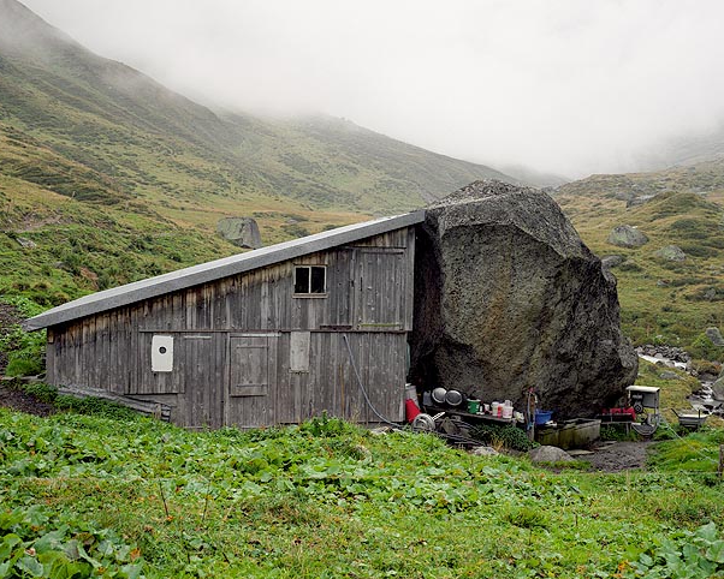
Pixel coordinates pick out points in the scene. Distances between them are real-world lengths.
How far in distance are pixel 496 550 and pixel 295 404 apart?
1235 centimetres

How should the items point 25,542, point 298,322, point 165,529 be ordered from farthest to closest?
1. point 298,322
2. point 165,529
3. point 25,542

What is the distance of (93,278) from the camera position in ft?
123

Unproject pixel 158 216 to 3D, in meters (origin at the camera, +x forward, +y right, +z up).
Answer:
(65.69, -22.06, 7.87)

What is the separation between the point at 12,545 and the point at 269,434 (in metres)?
9.75

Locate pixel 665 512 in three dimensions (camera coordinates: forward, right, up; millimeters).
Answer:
(11228, 5689, -4179)

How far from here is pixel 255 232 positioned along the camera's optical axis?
74.1 m

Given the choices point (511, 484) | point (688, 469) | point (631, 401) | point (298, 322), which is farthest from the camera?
point (631, 401)

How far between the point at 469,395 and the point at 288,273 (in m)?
8.53

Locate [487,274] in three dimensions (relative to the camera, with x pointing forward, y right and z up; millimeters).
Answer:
(21951, 4571, 544)

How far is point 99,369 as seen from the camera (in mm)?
18282

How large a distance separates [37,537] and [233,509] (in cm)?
323

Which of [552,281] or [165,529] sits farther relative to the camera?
[552,281]

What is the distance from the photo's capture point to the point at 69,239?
42899mm

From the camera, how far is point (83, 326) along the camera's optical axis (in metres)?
18.2

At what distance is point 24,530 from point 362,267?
1517 centimetres

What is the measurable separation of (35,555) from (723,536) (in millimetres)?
9327

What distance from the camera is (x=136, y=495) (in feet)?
30.6

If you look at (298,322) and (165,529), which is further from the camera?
(298,322)

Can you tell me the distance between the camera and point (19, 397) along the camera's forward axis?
1775 cm

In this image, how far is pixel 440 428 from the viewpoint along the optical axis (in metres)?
22.0

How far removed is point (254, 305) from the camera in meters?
19.8

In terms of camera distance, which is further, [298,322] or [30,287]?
[30,287]
